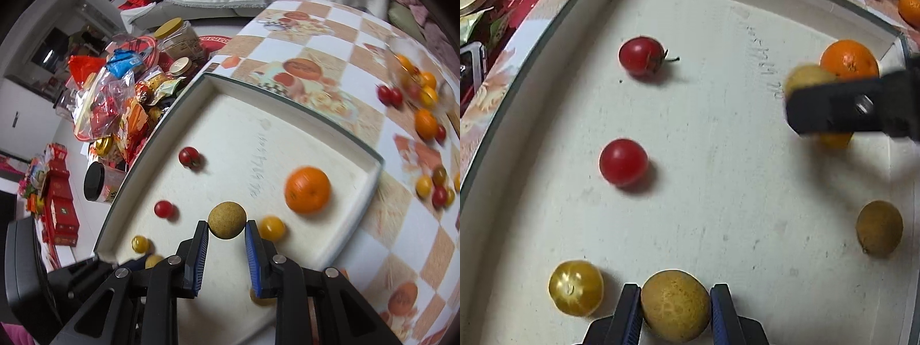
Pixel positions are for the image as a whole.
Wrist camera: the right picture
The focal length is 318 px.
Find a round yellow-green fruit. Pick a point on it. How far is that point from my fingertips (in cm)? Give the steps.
Where the fingertips would meet: pixel (676, 294), depth: about 13.1 cm
Round yellow-green fruit: pixel (676, 305), depth: about 10.7 cm
Ahead = object depth - fingertip depth = 10.7 - 13.1 = -2.4 cm
Right of the fingertips: about 0.0 cm
Down from the fingertips: about -0.2 cm
Straight-line distance = sqrt(ahead^2 + right^2 + down^2) = sqrt((-2.4)^2 + 0.0^2 + (-0.2)^2) = 2.4 cm
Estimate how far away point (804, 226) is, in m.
0.148
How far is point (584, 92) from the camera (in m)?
0.157
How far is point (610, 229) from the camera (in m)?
0.140
